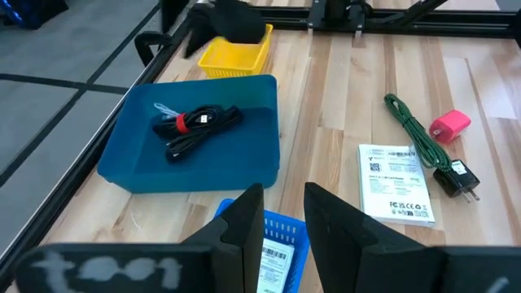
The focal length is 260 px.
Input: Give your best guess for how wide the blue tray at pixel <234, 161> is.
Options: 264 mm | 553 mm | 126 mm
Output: 264 mm
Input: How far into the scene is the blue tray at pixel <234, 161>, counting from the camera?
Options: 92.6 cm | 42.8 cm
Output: 42.8 cm
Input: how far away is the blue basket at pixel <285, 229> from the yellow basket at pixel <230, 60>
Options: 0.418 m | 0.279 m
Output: 0.418 m
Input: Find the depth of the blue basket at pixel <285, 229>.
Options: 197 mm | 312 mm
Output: 312 mm
